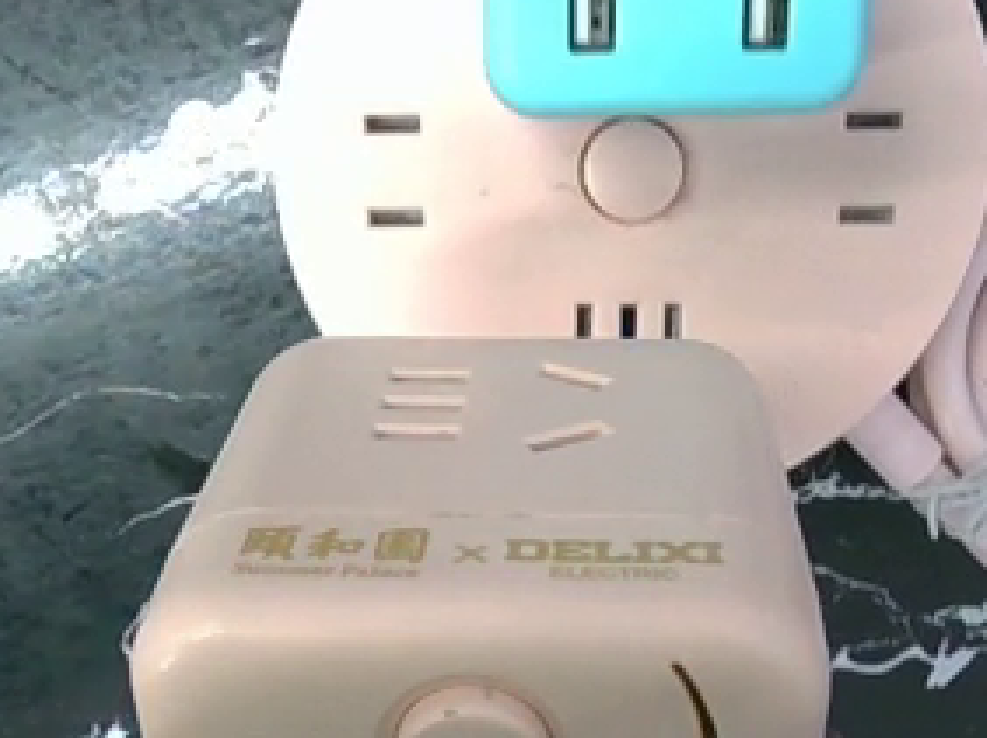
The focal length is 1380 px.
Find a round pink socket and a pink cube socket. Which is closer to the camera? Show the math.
Round pink socket: at (421, 131), depth ≈ 19.0 cm
Pink cube socket: at (481, 725), depth ≈ 10.6 cm
Compare the depths: 10.6 < 19.0
Closer: pink cube socket
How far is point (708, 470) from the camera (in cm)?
12.2
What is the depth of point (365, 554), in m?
0.111
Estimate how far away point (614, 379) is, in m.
0.140
